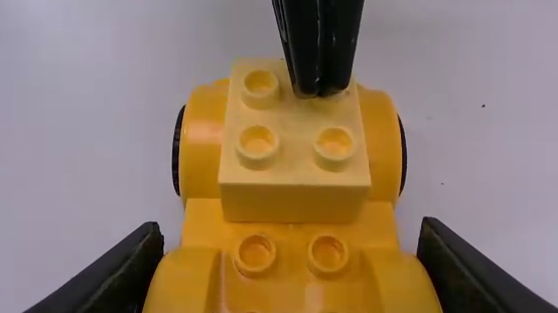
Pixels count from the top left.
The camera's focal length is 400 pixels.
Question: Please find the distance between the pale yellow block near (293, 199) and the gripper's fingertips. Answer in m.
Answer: 0.014

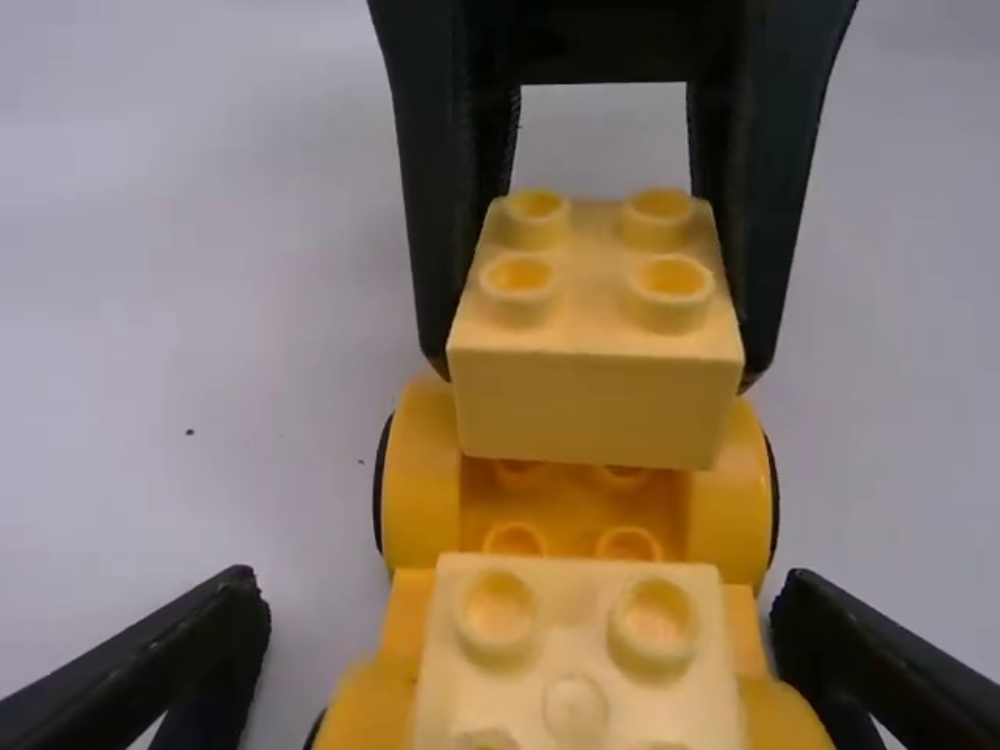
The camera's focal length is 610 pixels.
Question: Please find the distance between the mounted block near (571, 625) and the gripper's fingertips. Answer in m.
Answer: 0.032

